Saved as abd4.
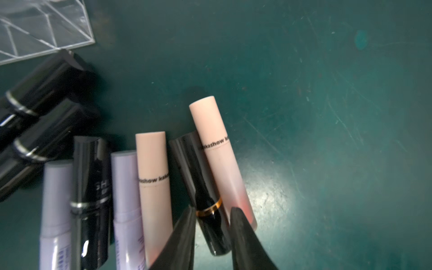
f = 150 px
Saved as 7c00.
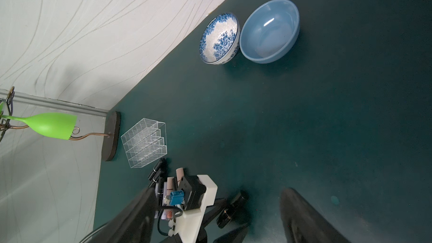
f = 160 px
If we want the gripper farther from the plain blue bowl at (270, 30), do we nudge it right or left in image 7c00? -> Left
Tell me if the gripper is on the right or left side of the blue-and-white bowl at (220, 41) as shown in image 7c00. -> Left
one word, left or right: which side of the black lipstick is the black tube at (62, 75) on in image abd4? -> Left
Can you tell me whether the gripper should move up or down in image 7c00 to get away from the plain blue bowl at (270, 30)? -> Down
